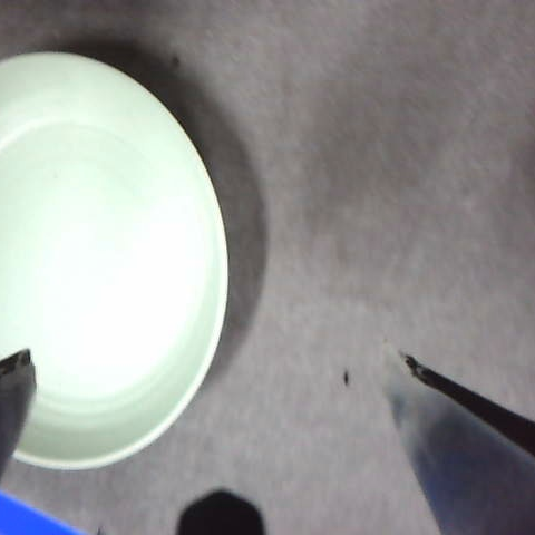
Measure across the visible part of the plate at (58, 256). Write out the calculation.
Real span ≈ 20.4 cm
Edge pixels: (60, 54), (60, 469)
Span in pixels = 469 - 54 = 415 px
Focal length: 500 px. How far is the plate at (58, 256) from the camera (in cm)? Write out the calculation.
Distance from the camera = focal length × real span / span in pixels = 500 × 20.4 / 415 = 24.6 cm
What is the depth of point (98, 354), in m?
0.27
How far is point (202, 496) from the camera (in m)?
0.26
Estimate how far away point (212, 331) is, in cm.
22.5
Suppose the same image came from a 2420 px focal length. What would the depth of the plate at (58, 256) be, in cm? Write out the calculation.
Distance from the camera = focal length × real span / span in pixels = 2420 × 20.4 / 415 = 119.0 cm
